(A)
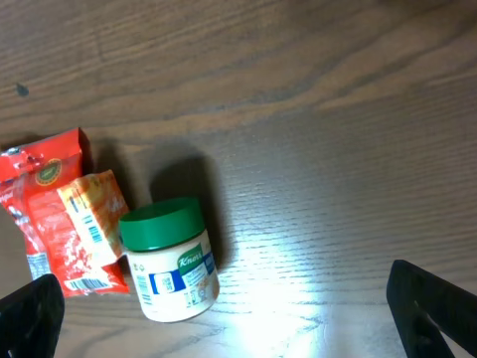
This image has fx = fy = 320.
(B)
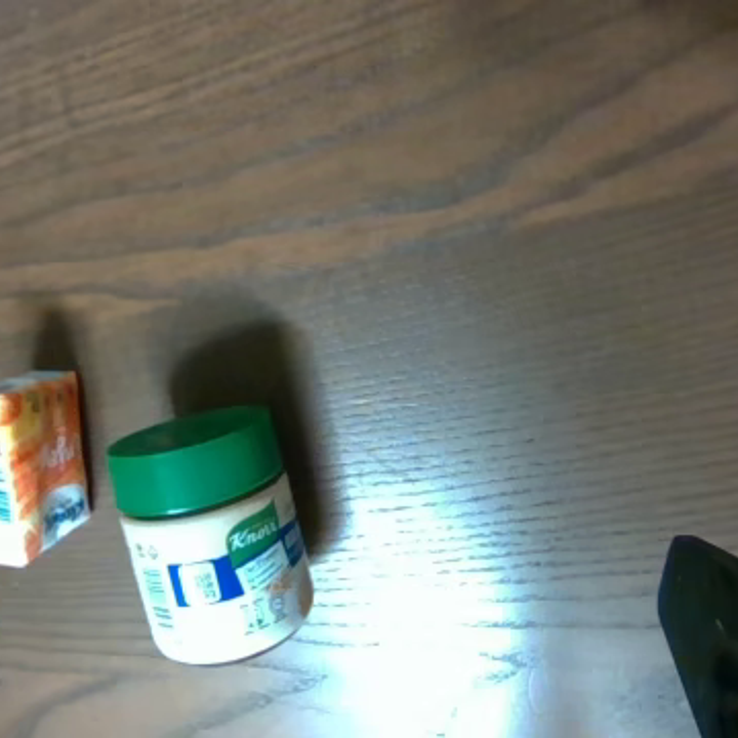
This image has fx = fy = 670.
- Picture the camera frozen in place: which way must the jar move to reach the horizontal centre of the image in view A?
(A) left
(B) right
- B
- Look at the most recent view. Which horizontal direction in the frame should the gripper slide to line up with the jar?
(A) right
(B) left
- B
